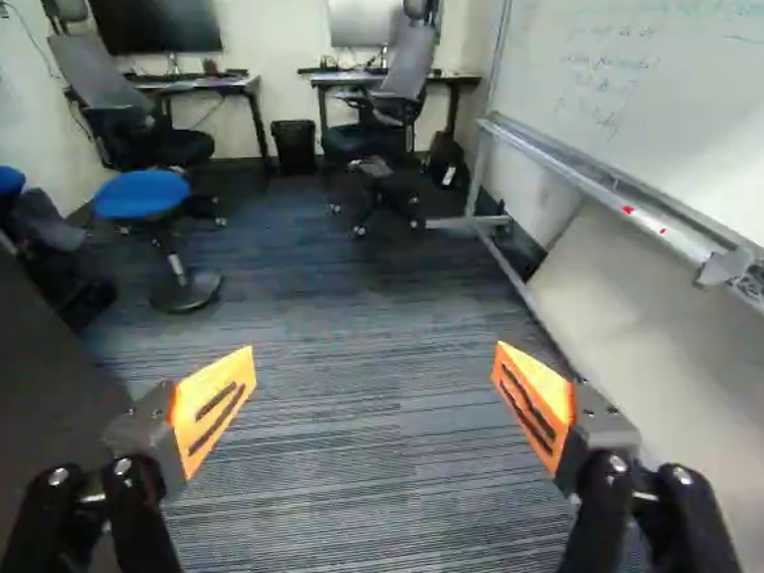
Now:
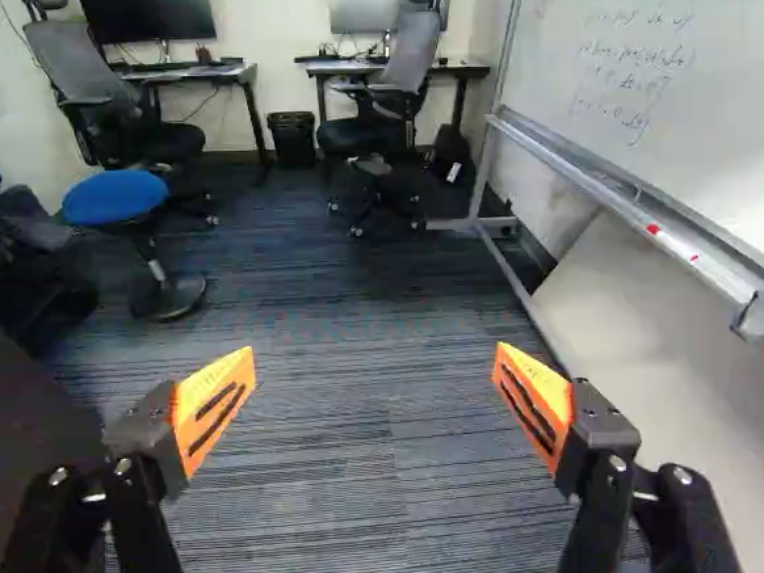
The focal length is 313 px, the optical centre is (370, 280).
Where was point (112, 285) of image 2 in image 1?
[128, 280]
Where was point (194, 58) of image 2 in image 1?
[201, 70]
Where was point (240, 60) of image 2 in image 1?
[245, 72]
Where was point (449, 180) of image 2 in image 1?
[445, 183]
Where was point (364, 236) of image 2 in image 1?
[366, 235]
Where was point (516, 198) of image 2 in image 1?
[509, 198]
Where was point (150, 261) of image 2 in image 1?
[169, 255]
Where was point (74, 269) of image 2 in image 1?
[90, 267]
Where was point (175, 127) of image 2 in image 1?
[186, 134]
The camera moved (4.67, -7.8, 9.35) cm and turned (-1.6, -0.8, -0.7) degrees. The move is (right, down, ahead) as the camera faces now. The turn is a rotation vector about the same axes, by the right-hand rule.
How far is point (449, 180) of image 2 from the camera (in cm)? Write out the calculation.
In image 1: (445, 183)
Lens distortion: small
With the camera's turn undone = (445, 183) rotated by (1.6, 0.8, 0.7) degrees = (452, 174)
Disparity in y = 174 - 180 = -6 px, too small to triangulate
Estimated depth ≈ 241.1 cm
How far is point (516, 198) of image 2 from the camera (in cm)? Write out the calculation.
In image 1: (509, 198)
Lens distortion: small
With the camera's turn undone = (509, 198) rotated by (1.6, 0.8, 0.7) degrees = (516, 190)
Disparity in y = 190 - 198 = -8 px, too small to triangulate
Estimated depth ≈ 186.9 cm
